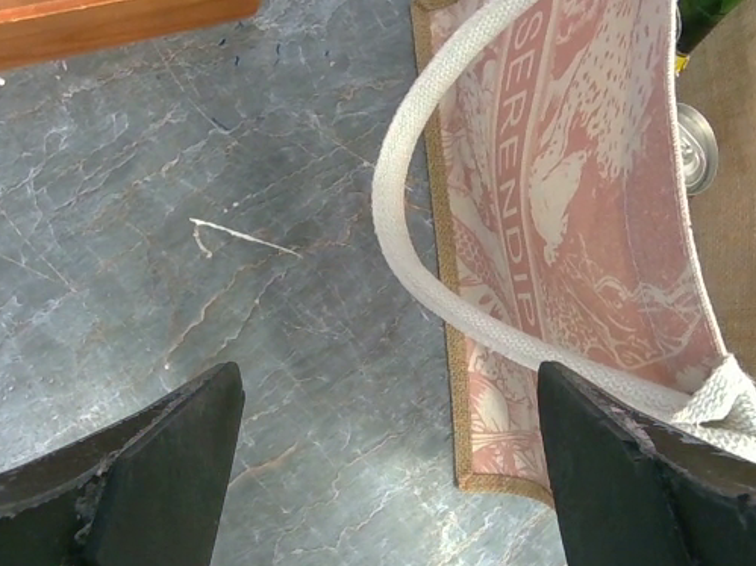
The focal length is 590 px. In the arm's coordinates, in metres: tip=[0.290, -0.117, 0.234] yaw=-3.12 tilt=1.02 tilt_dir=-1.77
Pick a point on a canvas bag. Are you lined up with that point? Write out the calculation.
Canvas bag: at (609, 93)
Going straight down, the gripper lands at: (269, 365)
Error right in the image ≈ 0.089 m
Error up in the image ≈ 0.095 m
Image right, in the arm's axes = (cos(yaw), sin(yaw)) = (cos(-3.12), sin(-3.12)) = (-1.000, -0.022)
Image up, in the arm's axes = (-sin(yaw), cos(yaw)) = (0.022, -1.000)
Move = error right * image right + error up * image up = 0.089 * (-1.000, -0.022) + 0.095 * (0.022, -1.000) = (-0.087, -0.097) m
Target = tip + move = (0.290, -0.117) + (-0.087, -0.097) = (0.203, -0.214) m
Length of the move = sqrt((-0.087)^2 + (-0.097)^2) = 0.130 m
Lined up (within 0.02 m)? 0.130 >= 0.02, so no
